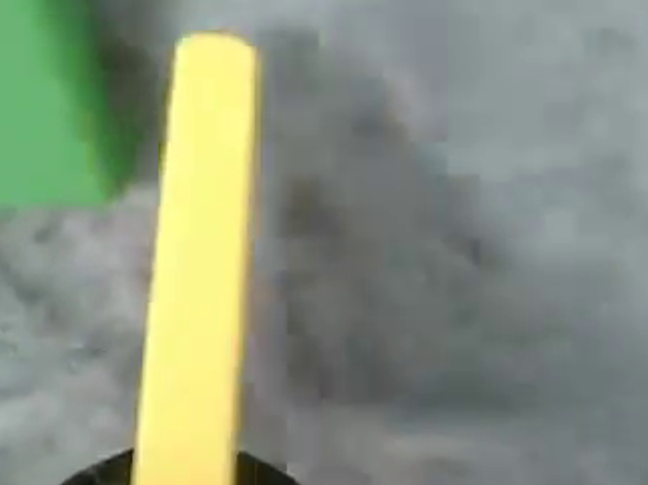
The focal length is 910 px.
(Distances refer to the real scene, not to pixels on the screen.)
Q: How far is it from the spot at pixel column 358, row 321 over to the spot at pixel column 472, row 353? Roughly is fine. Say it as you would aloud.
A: sixteen millimetres
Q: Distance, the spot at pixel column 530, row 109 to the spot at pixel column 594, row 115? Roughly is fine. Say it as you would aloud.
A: seven millimetres
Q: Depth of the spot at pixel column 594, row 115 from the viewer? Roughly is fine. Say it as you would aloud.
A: one hundred seven millimetres
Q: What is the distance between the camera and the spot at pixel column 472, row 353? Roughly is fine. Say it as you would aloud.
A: one hundred twenty-three millimetres
